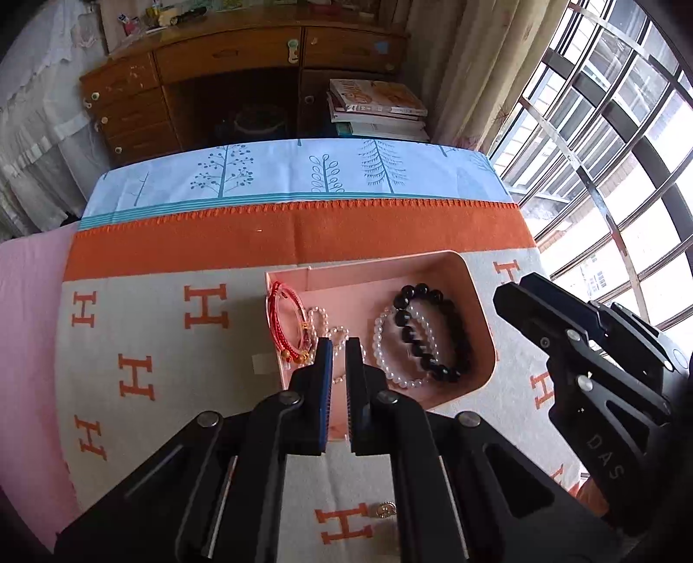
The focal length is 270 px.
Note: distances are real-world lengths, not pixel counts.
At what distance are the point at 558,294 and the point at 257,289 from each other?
23.7 cm

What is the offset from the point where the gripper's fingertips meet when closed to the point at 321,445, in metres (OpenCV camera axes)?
(-0.005, 0.016, -0.064)

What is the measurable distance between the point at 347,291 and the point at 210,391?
0.513 feet

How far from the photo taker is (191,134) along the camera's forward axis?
0.887 metres

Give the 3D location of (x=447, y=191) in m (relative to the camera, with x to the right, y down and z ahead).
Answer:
(0.147, -0.110, 0.335)

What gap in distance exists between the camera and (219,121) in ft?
3.074

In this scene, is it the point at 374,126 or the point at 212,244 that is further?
the point at 374,126

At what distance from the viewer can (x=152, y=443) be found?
0.162m

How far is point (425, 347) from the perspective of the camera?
0.235 meters

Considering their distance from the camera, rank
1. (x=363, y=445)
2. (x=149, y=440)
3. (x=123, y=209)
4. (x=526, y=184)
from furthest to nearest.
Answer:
1. (x=526, y=184)
2. (x=123, y=209)
3. (x=149, y=440)
4. (x=363, y=445)

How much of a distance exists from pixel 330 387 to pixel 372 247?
0.676ft

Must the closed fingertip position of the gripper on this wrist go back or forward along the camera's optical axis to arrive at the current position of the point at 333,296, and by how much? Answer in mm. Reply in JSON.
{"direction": "forward", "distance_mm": 116}

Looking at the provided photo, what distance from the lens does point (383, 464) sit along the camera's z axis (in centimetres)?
18.7

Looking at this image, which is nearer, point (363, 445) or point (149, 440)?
point (363, 445)

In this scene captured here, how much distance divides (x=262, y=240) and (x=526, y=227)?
371 millimetres

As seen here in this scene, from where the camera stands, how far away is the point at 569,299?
0.334 ft

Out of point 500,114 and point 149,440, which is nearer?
point 149,440

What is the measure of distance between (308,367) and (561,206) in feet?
6.633

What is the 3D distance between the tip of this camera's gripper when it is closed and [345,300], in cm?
11.7

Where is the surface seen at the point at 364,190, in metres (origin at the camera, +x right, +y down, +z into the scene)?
(0.029, -0.099, 0.314)

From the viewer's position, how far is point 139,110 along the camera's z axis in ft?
2.099

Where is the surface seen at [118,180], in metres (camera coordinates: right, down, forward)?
(-0.332, -0.138, 0.280)

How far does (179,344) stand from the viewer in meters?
0.208

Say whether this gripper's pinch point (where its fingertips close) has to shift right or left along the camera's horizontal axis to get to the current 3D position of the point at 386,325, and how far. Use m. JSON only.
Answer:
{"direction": "right", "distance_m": 0.043}

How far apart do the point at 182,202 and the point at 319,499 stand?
34.4 centimetres

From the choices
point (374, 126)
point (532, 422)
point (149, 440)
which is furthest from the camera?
point (374, 126)

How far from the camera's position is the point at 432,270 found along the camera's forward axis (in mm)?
256
